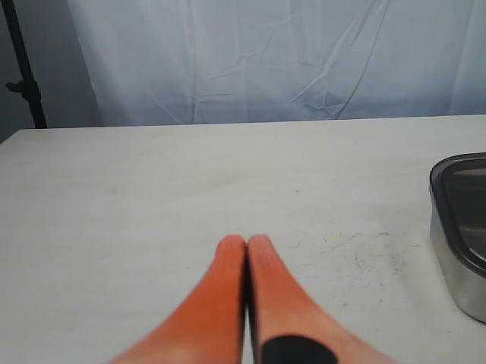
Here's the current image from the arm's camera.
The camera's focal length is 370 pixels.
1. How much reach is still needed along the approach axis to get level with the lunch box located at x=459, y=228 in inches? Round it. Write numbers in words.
Seven inches.
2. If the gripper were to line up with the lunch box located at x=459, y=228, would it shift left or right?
Right.
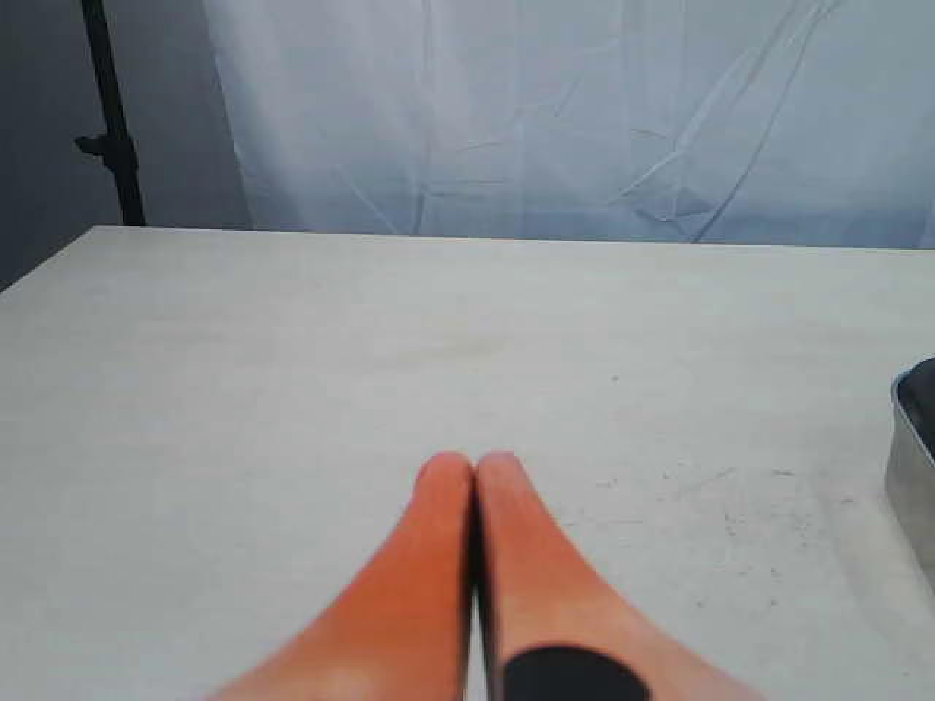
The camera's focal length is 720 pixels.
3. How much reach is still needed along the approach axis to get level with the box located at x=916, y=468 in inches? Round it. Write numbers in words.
Seven inches.
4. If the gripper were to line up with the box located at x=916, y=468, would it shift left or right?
Right.
